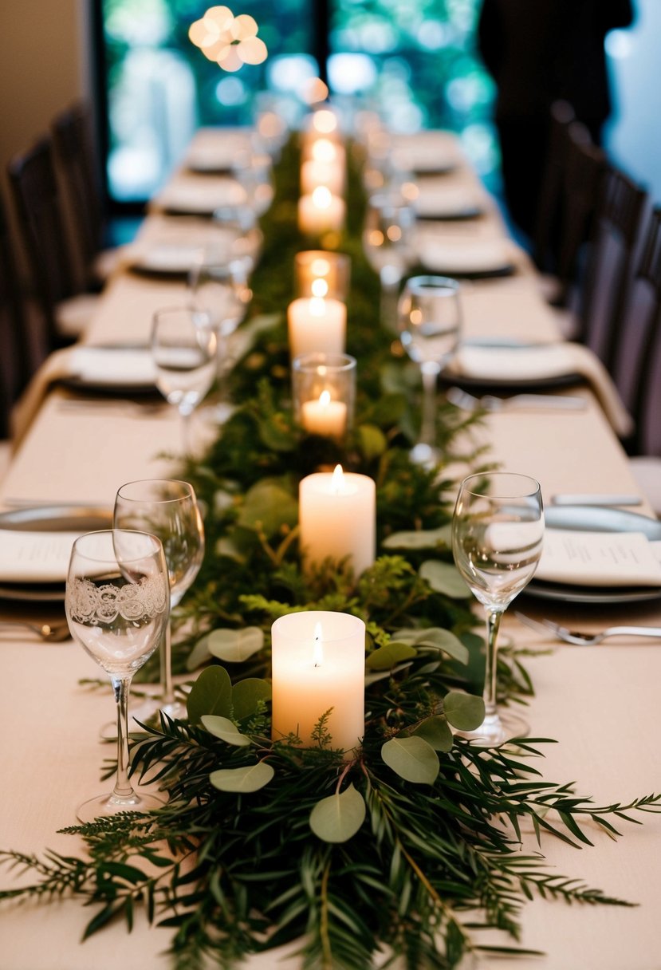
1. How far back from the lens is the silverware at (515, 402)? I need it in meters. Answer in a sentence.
In this image, the depth of the silverware at (515, 402) is roughly 2.34m.
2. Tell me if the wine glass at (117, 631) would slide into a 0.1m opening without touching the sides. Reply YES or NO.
YES
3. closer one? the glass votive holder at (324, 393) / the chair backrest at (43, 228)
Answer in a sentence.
Between the chair backrest at (43, 228) and the glass votive holder at (324, 393), the nearer to the camera turns out to be the glass votive holder.
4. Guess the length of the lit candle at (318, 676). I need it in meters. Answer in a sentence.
Based on the photo, the length of the lit candle at (318, 676) is estimated at 0.11m.
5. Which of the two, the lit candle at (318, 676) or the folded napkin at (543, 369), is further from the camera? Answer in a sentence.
Looking at the lit candle at (318, 676) and the folded napkin at (543, 369), the one further back is the folded napkin.
